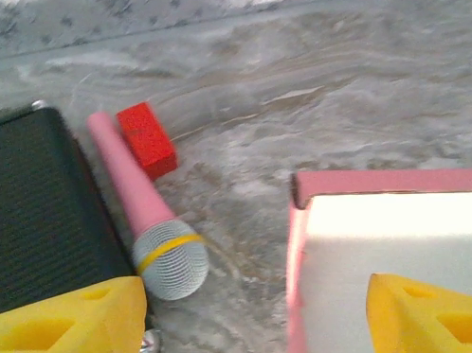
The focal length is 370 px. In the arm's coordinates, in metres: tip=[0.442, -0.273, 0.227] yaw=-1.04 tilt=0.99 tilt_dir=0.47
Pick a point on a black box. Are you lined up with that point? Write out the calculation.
Black box: at (17, 213)
Where the gripper would land, going straight down: (228, 349)
Gap right in the picture ≈ -0.141 m
Gap up in the picture ≈ 0.072 m
Picture right, in the arm's axes = (cos(yaw), sin(yaw)) = (cos(-1.04), sin(-1.04)) = (0.506, -0.862)
Picture up, in the arm's axes = (-sin(yaw), cos(yaw)) = (0.862, 0.506)
Move = gap right × picture right + gap up × picture up = -0.141 × (0.506, -0.862) + 0.072 × (0.862, 0.506) = (-0.009, 0.158) m
New position = tip + move = (0.442, -0.273) + (-0.009, 0.158) = (0.433, -0.115) m
Distance to move = √((-0.009)² + 0.158²) = 0.158 m
Lined up (within 0.02 m)? 0.158 ≥ 0.02, so no
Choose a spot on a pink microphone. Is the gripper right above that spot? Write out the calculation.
Pink microphone: at (154, 232)
Where the gripper would land, going straight down: (228, 349)
Gap right in the picture ≈ -0.055 m
Gap up in the picture ≈ 0.070 m
Picture right, in the arm's axes = (cos(yaw), sin(yaw)) = (cos(-1.04), sin(-1.04)) = (0.506, -0.862)
Picture up, in the arm's axes = (-sin(yaw), cos(yaw)) = (0.862, 0.506)
Move = gap right × picture right + gap up × picture up = -0.055 × (0.506, -0.862) + 0.070 × (0.862, 0.506) = (0.033, 0.083) m
New position = tip + move = (0.442, -0.273) + (0.033, 0.083) = (0.475, -0.190) m
Distance to move = √(0.033² + 0.083²) = 0.089 m
Lined up (within 0.02 m)? 0.089 ≥ 0.02, so no
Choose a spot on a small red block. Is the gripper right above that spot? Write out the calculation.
Small red block: at (147, 138)
Where the gripper would land, going straight down: (228, 349)
Gap right in the picture ≈ -0.075 m
Gap up in the picture ≈ 0.155 m
Picture right, in the arm's axes = (cos(yaw), sin(yaw)) = (cos(-1.04), sin(-1.04)) = (0.506, -0.862)
Picture up, in the arm's axes = (-sin(yaw), cos(yaw)) = (0.862, 0.506)
Move = gap right × picture right + gap up × picture up = -0.075 × (0.506, -0.862) + 0.155 × (0.862, 0.506) = (0.096, 0.143) m
New position = tip + move = (0.442, -0.273) + (0.096, 0.143) = (0.538, -0.130) m
Distance to move = √(0.096² + 0.143²) = 0.172 m
Lined up (within 0.02 m)? 0.172 ≥ 0.02, so no
